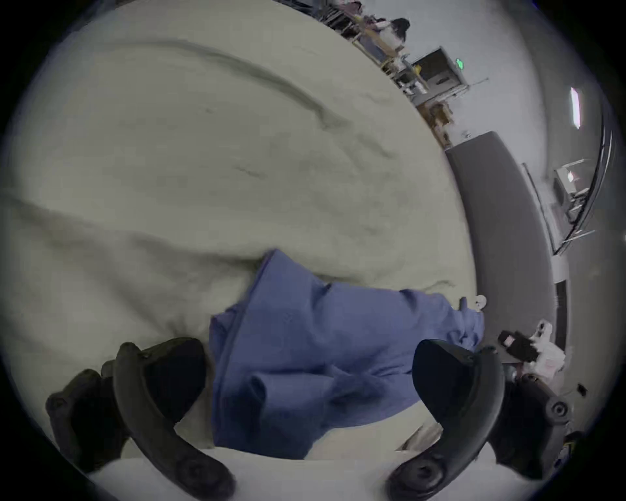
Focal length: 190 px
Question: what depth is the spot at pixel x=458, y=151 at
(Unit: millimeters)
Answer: 947mm.

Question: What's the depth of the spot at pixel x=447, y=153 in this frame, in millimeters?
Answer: 1023mm.

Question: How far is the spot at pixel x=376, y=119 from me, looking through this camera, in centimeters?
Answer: 27.3cm.

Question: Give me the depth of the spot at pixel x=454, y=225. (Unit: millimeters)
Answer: 517mm.

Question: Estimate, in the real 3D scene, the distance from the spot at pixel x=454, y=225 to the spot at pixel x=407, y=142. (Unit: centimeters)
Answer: 34.5cm.

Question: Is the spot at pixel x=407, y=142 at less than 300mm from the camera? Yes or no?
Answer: No.

